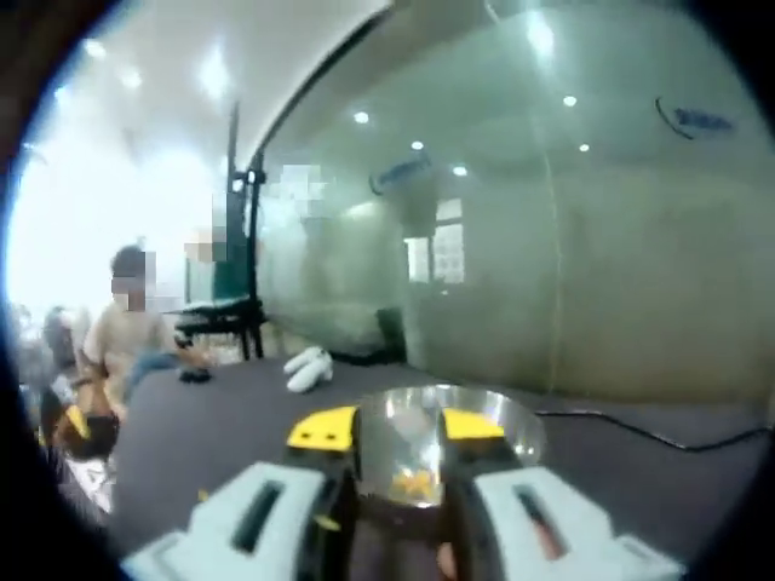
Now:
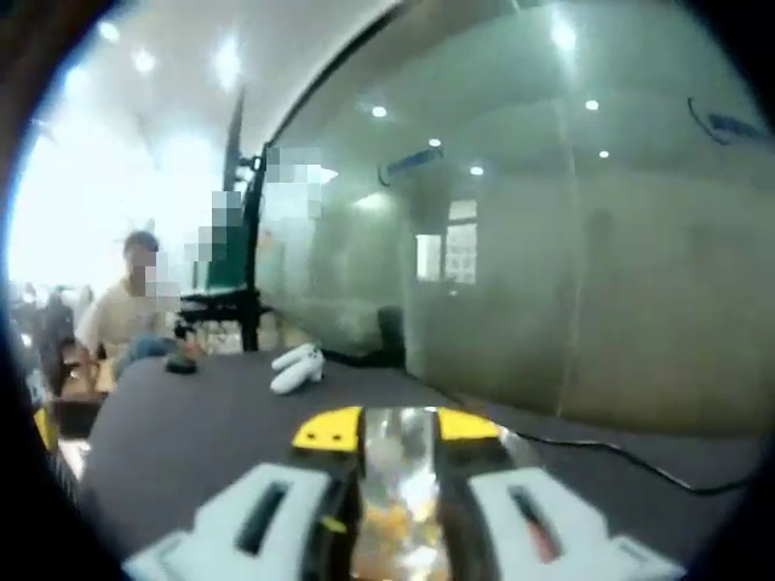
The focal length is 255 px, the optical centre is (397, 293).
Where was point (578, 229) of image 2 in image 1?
[556, 225]
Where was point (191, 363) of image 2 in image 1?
[205, 372]
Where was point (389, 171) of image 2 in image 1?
[381, 180]
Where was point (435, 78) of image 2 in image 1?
[418, 88]
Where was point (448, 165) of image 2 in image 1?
[436, 171]
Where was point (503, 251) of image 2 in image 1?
[489, 249]
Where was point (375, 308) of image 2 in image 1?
[374, 309]
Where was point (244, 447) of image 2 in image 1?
[268, 443]
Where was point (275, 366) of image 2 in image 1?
[288, 368]
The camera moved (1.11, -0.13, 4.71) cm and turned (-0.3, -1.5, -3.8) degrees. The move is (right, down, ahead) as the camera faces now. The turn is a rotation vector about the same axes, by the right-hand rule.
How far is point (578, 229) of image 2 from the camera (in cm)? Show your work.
Match in image 1: (556, 225)
Lens distortion: too large to triangulate
Estimated depth ~ 33.1 cm
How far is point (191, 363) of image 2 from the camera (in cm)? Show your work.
Match in image 1: (205, 372)
Lens distortion: too large to triangulate
Estimated depth ~ 45.4 cm
